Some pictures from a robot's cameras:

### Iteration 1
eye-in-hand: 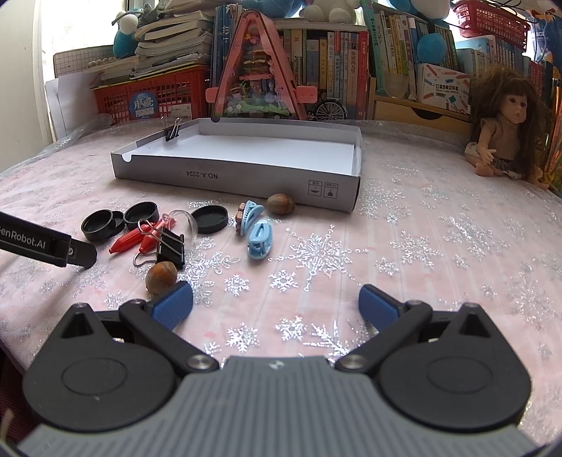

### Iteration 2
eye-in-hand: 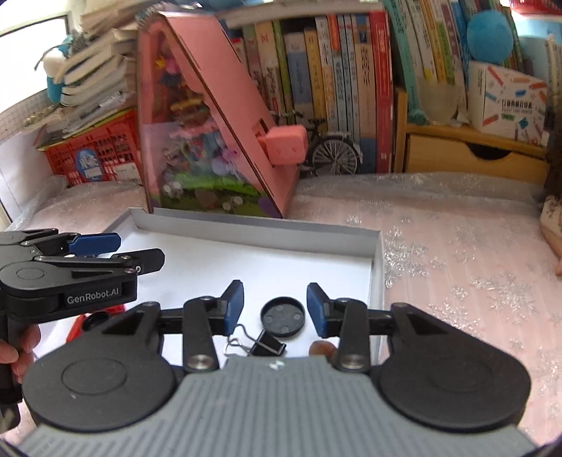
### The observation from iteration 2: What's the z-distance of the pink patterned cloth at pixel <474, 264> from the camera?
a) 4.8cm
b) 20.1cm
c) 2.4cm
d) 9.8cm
b)

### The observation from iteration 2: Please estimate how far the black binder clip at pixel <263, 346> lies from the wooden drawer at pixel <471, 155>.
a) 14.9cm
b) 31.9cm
b)

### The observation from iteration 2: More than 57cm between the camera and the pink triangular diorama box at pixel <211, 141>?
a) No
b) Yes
a)

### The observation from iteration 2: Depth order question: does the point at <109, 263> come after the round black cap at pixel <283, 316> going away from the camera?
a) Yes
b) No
b)

